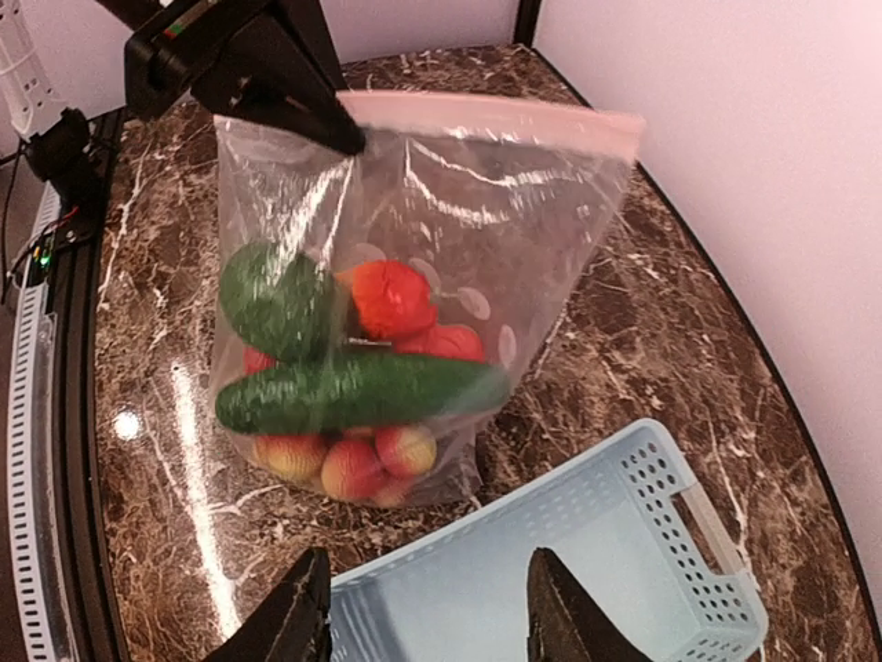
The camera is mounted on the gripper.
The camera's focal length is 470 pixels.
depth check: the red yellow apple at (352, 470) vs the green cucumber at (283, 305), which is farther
the red yellow apple
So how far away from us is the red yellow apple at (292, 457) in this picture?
approx. 10.3 in
